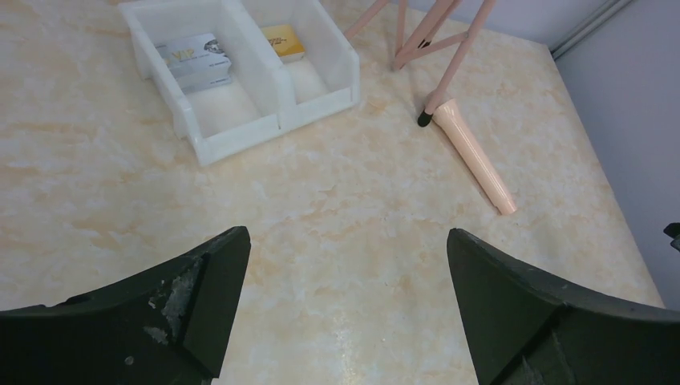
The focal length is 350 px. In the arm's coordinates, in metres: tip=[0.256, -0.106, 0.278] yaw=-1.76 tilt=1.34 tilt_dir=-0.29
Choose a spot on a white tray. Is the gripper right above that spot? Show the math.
White tray: pixel (240, 135)
Where the gripper would land: (252, 311)
Gap right in the image ≈ -0.041 m
Gap up in the image ≈ 0.184 m
Image right, in the arm's axes = (cos(yaw), sin(yaw)) = (cos(-1.76), sin(-1.76)) = (-0.188, -0.982)
Image up, in the arm's axes = (-sin(yaw), cos(yaw)) = (0.982, -0.188)
Move = gap right × image right + gap up × image up = -0.041 × (-0.188, -0.982) + 0.184 × (0.982, -0.188) = (0.188, 0.006) m
New position = tip + move = (0.256, -0.106) + (0.188, 0.006) = (0.444, -0.100) m
Distance to move = √(0.188² + 0.006²) = 0.188 m
Lined up (within 0.02 m)? 0.188 ≥ 0.02, so no
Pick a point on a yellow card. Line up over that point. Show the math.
Yellow card: pixel (285, 42)
Where the gripper would land: (252, 311)
Gap right in the image ≈ -0.002 m
Gap up in the image ≈ 0.367 m
Image right, in the arm's axes = (cos(yaw), sin(yaw)) = (cos(-1.76), sin(-1.76)) = (-0.188, -0.982)
Image up, in the arm's axes = (-sin(yaw), cos(yaw)) = (0.982, -0.188)
Move = gap right × image right + gap up × image up = -0.002 × (-0.188, -0.982) + 0.367 × (0.982, -0.188) = (0.361, -0.067) m
New position = tip + move = (0.256, -0.106) + (0.361, -0.067) = (0.617, -0.173) m
Distance to move = √(0.361² + (-0.067)²) = 0.367 m
Lined up before the move (within 0.02 m)? 0.367 ≥ 0.02, so no
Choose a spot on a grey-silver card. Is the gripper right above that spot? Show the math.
Grey-silver card: pixel (192, 54)
Where the gripper would land: (252, 311)
Gap right in the image ≈ -0.113 m
Gap up in the image ≈ 0.294 m
Image right, in the arm's axes = (cos(yaw), sin(yaw)) = (cos(-1.76), sin(-1.76)) = (-0.188, -0.982)
Image up, in the arm's axes = (-sin(yaw), cos(yaw)) = (0.982, -0.188)
Move = gap right × image right + gap up × image up = -0.113 × (-0.188, -0.982) + 0.294 × (0.982, -0.188) = (0.310, 0.056) m
New position = tip + move = (0.256, -0.106) + (0.310, 0.056) = (0.566, -0.050) m
Distance to move = √(0.310² + 0.056²) = 0.315 m
Lined up (within 0.02 m)? 0.315 ≥ 0.02, so no
